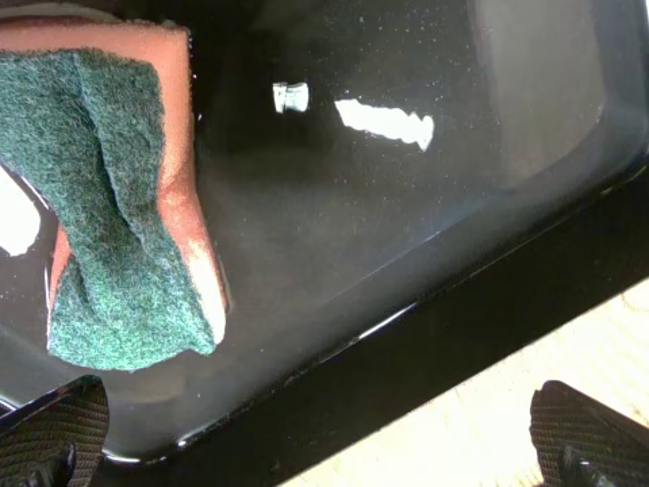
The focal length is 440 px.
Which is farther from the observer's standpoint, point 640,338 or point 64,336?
point 640,338

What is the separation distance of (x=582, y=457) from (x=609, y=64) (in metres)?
0.127

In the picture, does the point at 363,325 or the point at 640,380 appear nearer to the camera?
the point at 363,325

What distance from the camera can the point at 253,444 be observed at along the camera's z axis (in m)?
0.178

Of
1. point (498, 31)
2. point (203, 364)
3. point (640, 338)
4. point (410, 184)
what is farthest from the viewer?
point (640, 338)

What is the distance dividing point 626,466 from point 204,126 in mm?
123

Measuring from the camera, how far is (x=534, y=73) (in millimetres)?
141

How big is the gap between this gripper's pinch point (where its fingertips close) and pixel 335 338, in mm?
88

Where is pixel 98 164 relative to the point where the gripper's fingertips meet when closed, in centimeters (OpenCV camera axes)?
(-4.8, -5.1, 0.0)

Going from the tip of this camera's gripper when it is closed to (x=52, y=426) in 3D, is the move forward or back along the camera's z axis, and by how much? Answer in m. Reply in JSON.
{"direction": "back", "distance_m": 0.020}

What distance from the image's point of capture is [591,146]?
0.525ft

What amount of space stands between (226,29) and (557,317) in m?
0.138

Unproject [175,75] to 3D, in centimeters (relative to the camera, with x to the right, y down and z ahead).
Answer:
(-3.4, -3.8, 9.8)

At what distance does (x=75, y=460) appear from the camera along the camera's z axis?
3.24 inches

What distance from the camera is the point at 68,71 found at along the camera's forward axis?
0.084 metres

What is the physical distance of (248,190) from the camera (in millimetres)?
142

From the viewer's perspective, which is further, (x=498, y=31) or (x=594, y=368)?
(x=594, y=368)

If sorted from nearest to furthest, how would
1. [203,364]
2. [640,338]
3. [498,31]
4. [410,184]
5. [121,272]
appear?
[121,272] < [498,31] < [410,184] < [203,364] < [640,338]

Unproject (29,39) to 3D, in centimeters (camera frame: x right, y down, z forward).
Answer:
(-6.0, -4.1, 8.8)

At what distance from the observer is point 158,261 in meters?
0.113

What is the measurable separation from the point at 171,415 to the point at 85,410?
0.368 feet

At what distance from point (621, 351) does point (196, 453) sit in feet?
0.757

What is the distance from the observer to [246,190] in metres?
0.141

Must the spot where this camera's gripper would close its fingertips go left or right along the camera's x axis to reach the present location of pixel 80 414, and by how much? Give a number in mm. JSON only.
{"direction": "left", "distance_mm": 46}

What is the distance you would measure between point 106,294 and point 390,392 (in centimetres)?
10.4

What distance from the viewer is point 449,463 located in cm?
26.9

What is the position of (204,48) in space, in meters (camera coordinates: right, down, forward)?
(-0.032, -0.052, 0.117)
